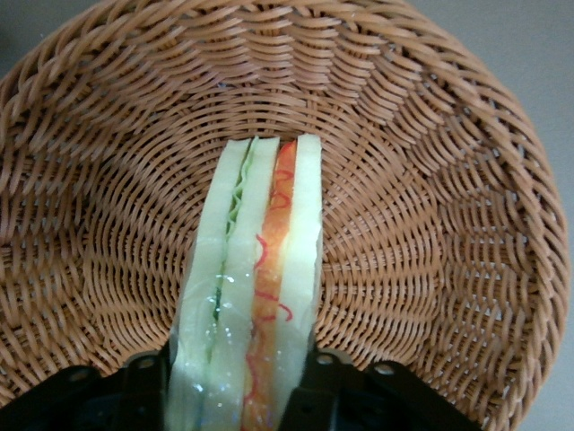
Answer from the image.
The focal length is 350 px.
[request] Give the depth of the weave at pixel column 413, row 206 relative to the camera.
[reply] 0.193 m
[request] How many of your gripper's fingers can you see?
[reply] I can see two gripper fingers.
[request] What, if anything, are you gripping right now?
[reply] A wrapped sandwich
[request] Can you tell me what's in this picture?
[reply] A wrapped sandwich with green and orange fillings is held by a black gripper over a round wicker basket on a grey surface.
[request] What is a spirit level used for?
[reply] It is used to check whether a surface is perfectly horizontal or vertical.
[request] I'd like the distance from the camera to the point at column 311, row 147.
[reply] 0.171 m
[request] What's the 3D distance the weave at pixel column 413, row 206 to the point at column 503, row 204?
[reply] 0.045 m
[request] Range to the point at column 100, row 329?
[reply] 0.214 m
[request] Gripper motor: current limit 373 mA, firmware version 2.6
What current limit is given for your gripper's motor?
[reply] 373 mA
